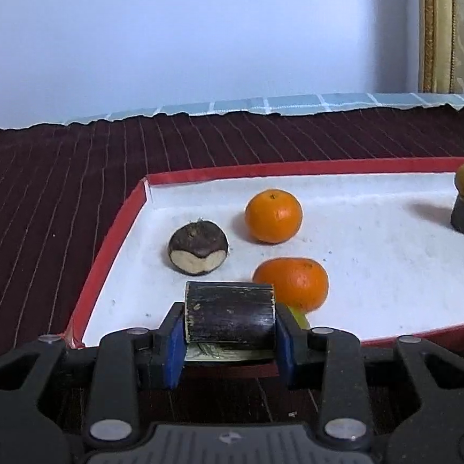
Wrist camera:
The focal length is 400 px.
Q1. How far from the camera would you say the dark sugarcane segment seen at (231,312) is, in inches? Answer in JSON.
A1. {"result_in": 5.2}

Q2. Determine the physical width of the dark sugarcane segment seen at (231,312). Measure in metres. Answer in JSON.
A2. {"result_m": 0.031}

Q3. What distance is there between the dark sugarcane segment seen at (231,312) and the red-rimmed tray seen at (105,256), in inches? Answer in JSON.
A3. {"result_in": 5.9}

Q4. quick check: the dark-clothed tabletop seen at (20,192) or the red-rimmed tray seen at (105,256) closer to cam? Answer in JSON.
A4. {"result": "red-rimmed tray"}

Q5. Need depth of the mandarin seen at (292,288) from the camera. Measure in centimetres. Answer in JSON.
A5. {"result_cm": 21.1}

